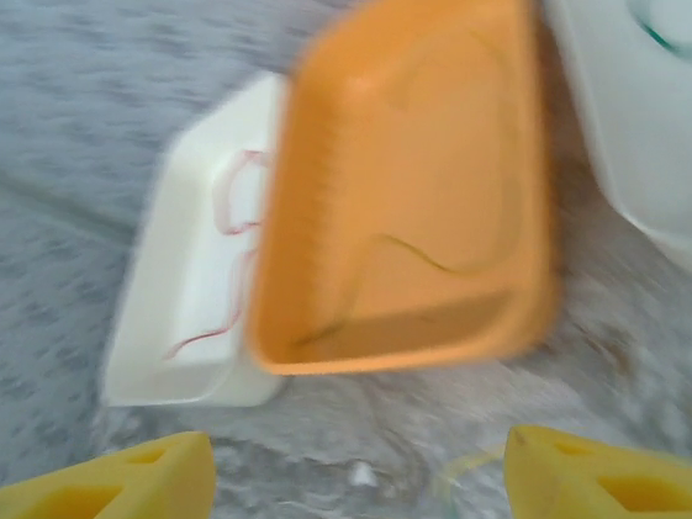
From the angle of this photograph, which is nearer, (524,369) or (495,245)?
(524,369)

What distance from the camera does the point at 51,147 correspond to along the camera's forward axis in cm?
70.3

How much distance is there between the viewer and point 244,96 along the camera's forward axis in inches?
22.58

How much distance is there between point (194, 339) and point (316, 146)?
0.279 metres

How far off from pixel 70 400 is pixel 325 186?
572 millimetres

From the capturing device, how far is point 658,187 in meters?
0.282

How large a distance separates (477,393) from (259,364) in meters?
0.164

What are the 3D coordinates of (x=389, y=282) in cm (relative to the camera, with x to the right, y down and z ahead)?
(3.6, 2.0, 40.4)

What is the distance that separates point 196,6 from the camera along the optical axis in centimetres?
50.0

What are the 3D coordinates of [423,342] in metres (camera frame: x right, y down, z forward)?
(0.059, 0.062, 0.361)

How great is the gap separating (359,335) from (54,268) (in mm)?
631

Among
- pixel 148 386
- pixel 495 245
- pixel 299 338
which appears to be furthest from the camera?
pixel 148 386

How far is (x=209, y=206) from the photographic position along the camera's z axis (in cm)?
68.3

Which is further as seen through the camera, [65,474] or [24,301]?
[24,301]

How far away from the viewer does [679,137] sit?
0.287m

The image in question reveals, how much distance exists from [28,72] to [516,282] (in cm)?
60.9

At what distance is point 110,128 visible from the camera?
2.181 ft

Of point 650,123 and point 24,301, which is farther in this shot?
point 24,301

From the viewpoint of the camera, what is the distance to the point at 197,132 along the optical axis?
64.5 centimetres

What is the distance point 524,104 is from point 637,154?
77 mm

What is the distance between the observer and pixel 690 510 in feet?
0.200

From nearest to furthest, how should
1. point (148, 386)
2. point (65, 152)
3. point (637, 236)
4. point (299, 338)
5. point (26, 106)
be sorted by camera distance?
point (637, 236) < point (299, 338) < point (148, 386) < point (26, 106) < point (65, 152)

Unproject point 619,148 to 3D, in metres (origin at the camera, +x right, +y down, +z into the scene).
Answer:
(0.152, -0.062, 0.264)
